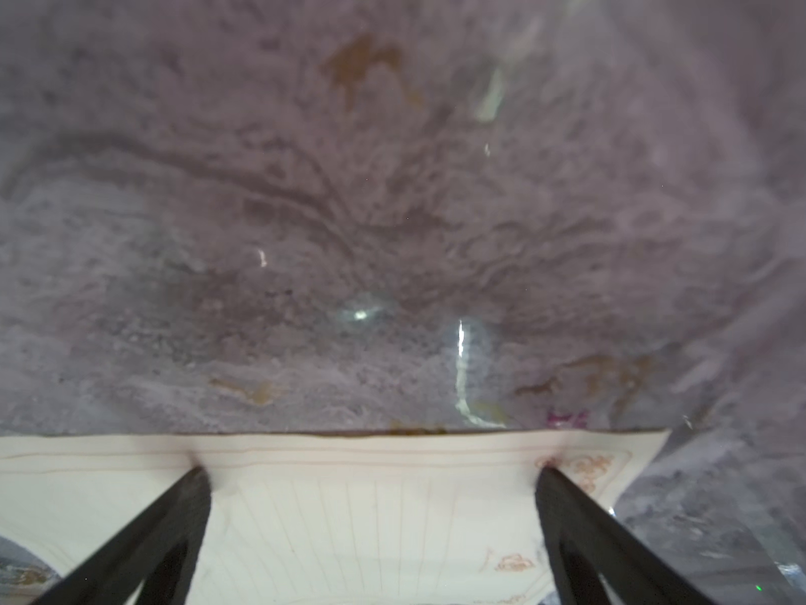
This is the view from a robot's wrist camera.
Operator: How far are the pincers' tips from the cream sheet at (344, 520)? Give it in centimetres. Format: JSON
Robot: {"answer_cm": 2.9}
